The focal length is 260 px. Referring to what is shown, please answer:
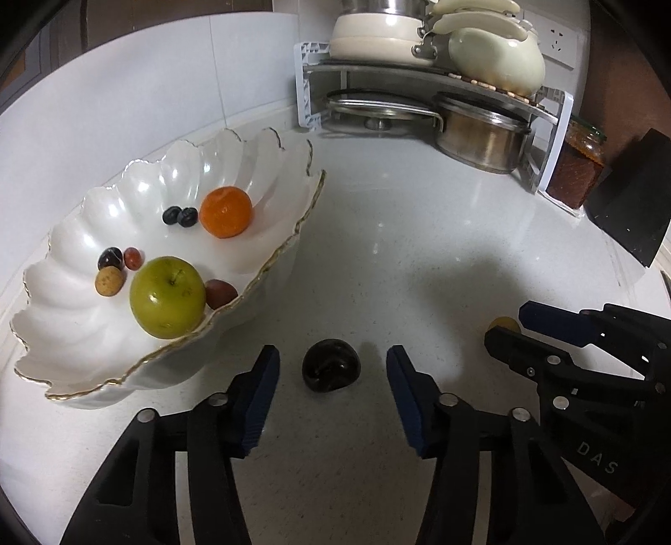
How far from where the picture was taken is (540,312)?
0.396ft

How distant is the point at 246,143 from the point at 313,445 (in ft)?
0.832

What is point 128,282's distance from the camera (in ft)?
0.563

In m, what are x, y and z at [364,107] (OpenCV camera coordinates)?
(0.044, -0.247, 0.296)

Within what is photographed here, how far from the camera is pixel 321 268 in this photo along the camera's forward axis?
0.187m

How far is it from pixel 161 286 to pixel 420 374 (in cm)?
13.0

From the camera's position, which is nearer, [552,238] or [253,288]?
[253,288]

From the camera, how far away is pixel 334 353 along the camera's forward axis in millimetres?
121

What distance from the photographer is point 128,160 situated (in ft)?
0.731

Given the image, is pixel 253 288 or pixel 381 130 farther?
pixel 381 130

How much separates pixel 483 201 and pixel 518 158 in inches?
6.86

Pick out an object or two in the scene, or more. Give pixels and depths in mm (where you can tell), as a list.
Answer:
- scalloped white bowl (269, 256)
- green apple (168, 297): 116 mm
- white desk (420, 235): 210 mm

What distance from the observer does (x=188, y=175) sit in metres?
0.232

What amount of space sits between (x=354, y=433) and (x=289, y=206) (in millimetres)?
146

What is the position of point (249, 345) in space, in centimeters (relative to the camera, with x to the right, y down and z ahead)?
(-5.1, 3.7, 14.8)

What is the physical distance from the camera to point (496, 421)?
0.063 m

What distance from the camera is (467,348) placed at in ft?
0.465

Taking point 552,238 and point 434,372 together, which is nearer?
point 434,372
